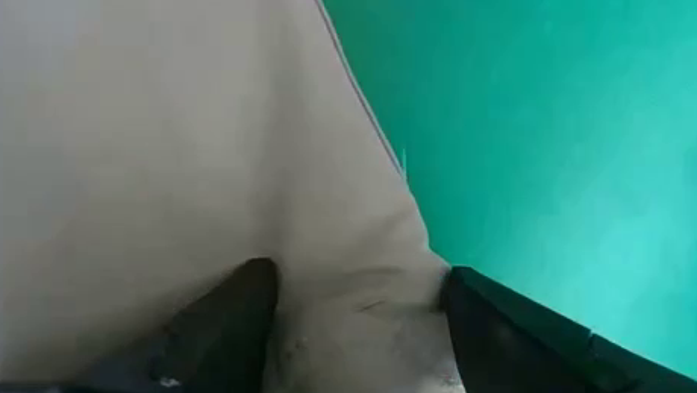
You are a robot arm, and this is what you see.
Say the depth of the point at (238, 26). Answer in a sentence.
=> Its depth is about 9.7 cm.
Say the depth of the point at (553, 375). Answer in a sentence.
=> Its depth is about 6.7 cm.
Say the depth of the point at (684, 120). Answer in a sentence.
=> Its depth is about 12.8 cm.
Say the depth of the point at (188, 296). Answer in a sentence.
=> Its depth is about 10.1 cm.
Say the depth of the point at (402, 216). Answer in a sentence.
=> Its depth is about 10.8 cm.
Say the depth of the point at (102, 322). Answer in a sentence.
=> Its depth is about 9.8 cm.
